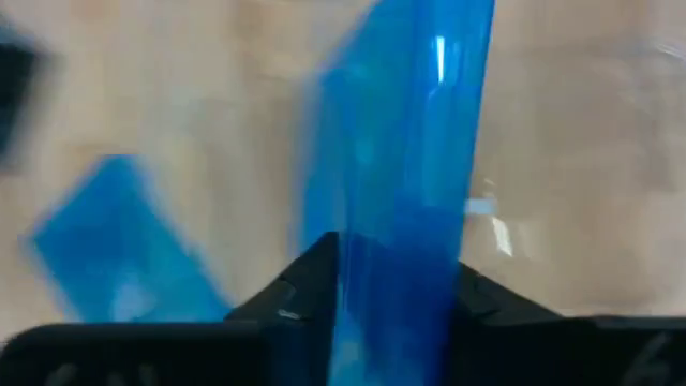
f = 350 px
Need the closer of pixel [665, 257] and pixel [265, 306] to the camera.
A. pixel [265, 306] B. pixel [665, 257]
A
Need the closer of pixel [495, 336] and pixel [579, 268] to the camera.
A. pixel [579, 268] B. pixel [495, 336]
B
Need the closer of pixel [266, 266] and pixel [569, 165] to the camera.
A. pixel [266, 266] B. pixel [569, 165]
B
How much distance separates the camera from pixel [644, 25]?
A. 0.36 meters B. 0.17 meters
B
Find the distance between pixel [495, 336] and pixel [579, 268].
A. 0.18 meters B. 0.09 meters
A
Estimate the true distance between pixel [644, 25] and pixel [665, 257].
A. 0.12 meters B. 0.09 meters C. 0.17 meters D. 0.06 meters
A
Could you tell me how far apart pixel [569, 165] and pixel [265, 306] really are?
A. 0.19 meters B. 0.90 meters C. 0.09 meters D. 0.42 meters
A
